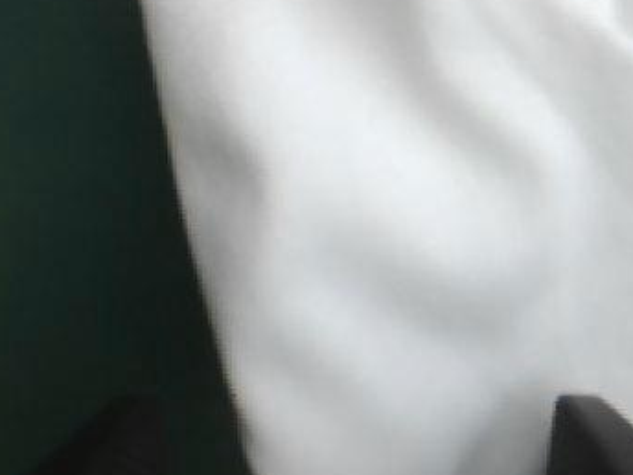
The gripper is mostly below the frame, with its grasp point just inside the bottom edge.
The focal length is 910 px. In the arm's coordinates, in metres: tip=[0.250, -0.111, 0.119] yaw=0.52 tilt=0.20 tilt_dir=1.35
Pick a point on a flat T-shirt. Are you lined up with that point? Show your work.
Flat T-shirt: pixel (510, 139)
Going straight down, the gripper lands at: (367, 460)
Offset right in the picture ≈ 0.020 m
Offset up in the picture ≈ 0.041 m
Picture right, in the arm's axes = (cos(yaw), sin(yaw)) = (cos(0.52), sin(0.52)) = (0.868, 0.497)
Picture up, in the arm's axes = (-sin(yaw), cos(yaw)) = (-0.497, 0.868)
Move = offset right × picture right + offset up × picture up = 0.020 × (0.868, 0.497) + 0.041 × (-0.497, 0.868) = (-0.003, 0.046) m
Target = tip + move = (0.250, -0.111) + (-0.003, 0.046) = (0.247, -0.065) m
Distance to move = √((-0.003)² + 0.046²) = 0.046 m
Lined up (within 0.02 m)? 0.046 ≥ 0.02, so no
